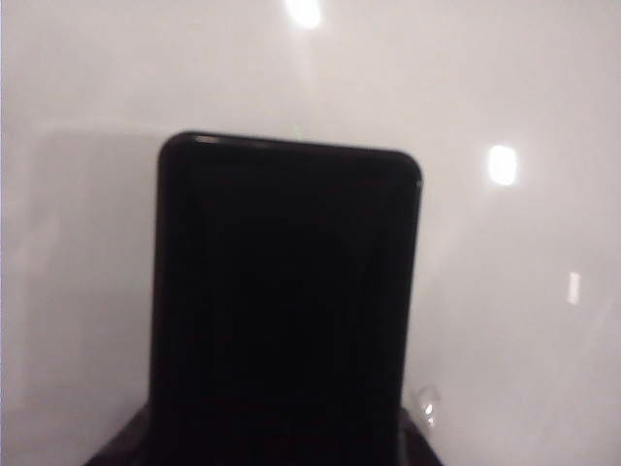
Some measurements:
Question: How far is point x=4, y=383 from where the picture was taken, in millimeters? Leave out the unit.
Answer: 105

Question: How far is point x=40, y=430 from me, looking through this camera, in millimeters? Leave out the unit.
Answer: 109

Question: Camera distance of point x=47, y=340, in millimeters? Leave out the unit.
Answer: 106

Question: Next: point x=159, y=424 or point x=22, y=386, which is closer to the camera?
Answer: point x=159, y=424

